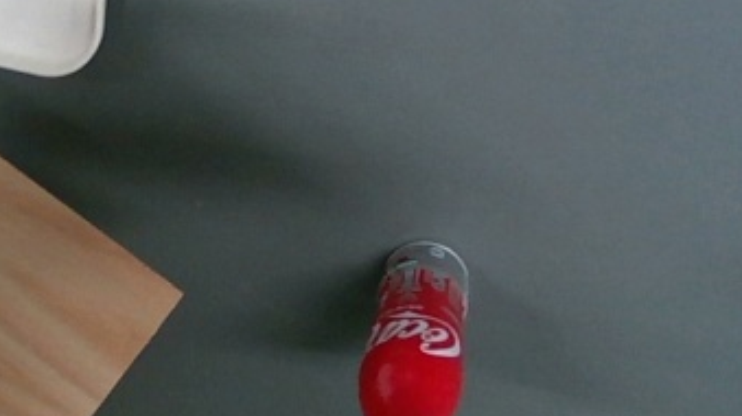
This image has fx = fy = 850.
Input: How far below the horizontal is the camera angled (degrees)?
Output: 65
